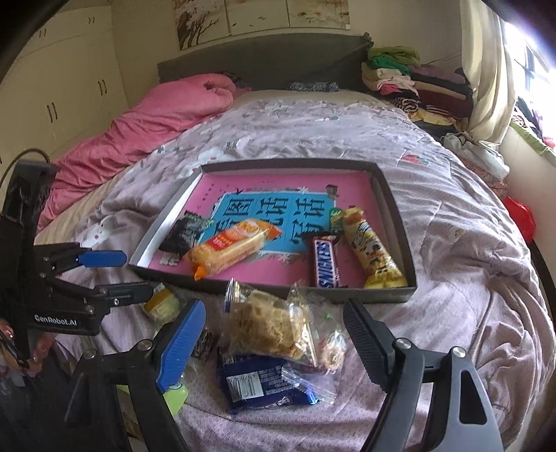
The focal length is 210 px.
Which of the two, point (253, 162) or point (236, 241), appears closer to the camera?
point (236, 241)

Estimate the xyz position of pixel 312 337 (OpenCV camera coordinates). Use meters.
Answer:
(0.026, 0.066, 0.139)

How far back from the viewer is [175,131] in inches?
26.54

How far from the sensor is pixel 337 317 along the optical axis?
17.1cm

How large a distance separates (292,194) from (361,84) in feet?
6.158

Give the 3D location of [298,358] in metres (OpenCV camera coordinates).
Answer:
(0.016, 0.080, 0.131)

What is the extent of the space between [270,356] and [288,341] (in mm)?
19

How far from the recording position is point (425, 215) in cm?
22.8

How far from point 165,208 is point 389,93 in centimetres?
166.0

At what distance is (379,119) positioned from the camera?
636 millimetres

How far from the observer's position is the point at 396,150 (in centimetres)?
40.8

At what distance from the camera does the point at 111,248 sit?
26.9cm

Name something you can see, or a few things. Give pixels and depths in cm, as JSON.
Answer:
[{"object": "yellow bar", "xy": [371, 251], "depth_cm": 18.4}, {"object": "blue packet", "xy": [260, 381], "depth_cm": 13.4}, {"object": "small green-gold packet", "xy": [163, 300], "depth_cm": 18.4}, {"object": "pink quilt", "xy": [149, 122], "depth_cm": 56.9}, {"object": "shallow box tray", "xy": [392, 205], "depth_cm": 22.9}, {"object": "black-green packet", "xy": [186, 231], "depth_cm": 23.3}]

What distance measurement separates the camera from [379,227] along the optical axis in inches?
9.25

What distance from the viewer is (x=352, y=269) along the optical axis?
20.1 centimetres

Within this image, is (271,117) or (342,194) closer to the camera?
(342,194)

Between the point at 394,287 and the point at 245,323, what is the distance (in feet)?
0.417

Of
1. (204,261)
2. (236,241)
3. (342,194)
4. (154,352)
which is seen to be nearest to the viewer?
(154,352)
